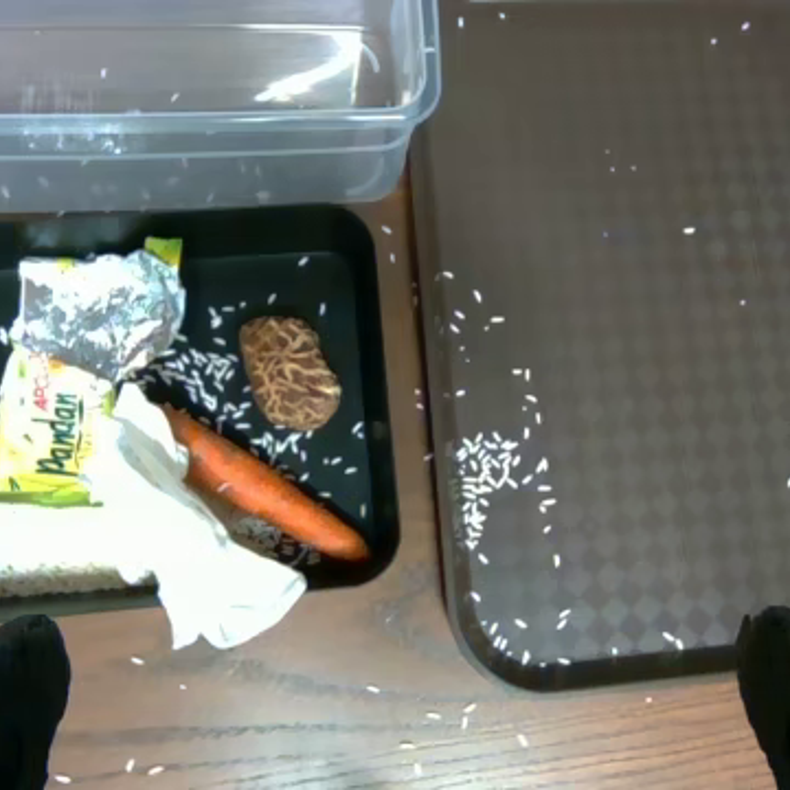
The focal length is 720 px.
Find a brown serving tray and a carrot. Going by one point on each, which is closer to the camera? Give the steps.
Brown serving tray: at (679, 253), depth ≈ 40.7 cm
Carrot: at (231, 475), depth ≈ 33.8 cm
Comparison: 33.8 < 40.7
Closer to the camera: carrot
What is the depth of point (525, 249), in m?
0.399
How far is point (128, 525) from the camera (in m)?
0.293
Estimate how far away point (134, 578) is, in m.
0.342
